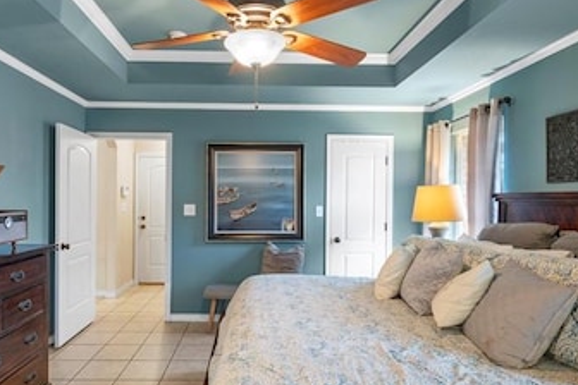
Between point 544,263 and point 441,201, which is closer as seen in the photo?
point 544,263

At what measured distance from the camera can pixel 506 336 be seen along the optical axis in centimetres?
166

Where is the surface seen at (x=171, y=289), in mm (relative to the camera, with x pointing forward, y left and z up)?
(4509, 1326, -1074)

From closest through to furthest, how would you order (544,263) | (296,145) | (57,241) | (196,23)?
(544,263), (196,23), (57,241), (296,145)

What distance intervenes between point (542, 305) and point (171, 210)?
12.0 ft

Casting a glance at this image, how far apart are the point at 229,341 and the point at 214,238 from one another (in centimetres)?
280

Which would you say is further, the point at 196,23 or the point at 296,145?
the point at 296,145

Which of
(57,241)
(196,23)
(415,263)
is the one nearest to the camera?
(415,263)

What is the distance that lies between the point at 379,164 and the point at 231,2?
10.3 feet

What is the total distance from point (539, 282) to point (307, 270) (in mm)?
3097

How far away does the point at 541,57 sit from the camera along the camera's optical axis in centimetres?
314

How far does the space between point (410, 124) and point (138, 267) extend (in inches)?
176

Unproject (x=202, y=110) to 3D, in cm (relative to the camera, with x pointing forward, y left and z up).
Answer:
(455, 98, 89)

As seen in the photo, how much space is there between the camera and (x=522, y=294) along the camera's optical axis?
175 centimetres

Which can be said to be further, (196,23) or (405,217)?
(405,217)

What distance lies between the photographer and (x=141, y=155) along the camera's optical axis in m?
6.41

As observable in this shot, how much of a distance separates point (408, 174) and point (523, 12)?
102 inches

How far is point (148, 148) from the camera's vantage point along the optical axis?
646cm

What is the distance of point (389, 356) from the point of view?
1.61 meters

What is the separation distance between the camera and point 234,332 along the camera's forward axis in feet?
6.27

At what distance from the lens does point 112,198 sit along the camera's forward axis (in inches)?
226

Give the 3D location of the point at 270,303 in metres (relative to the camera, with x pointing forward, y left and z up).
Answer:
(2.29, 0.11, -0.61)

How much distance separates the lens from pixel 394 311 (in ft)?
7.47
